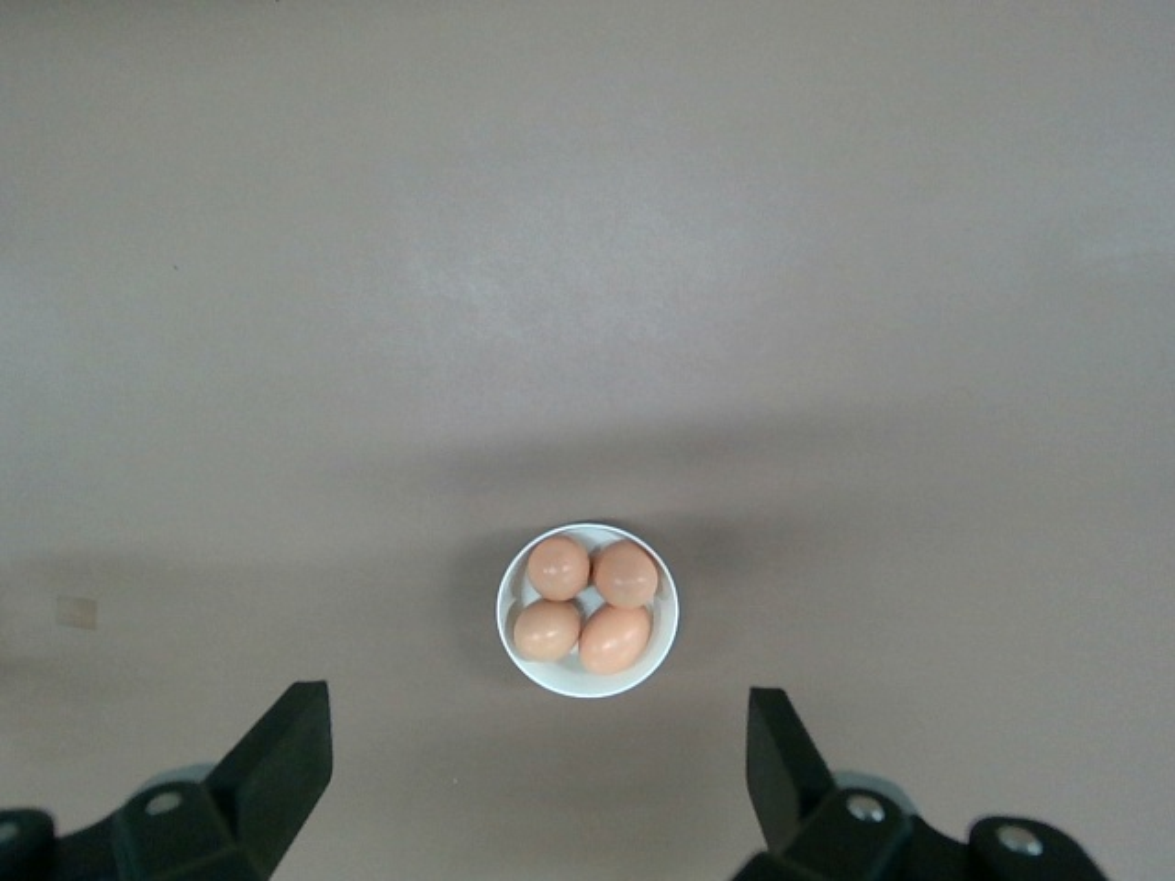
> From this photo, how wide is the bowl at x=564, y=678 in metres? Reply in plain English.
Best guess: 0.122 metres.
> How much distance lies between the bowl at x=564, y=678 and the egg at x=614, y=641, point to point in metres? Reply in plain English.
0.047 metres
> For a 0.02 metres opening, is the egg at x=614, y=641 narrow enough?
No.
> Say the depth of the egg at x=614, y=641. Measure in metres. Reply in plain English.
Looks like 0.467 metres.
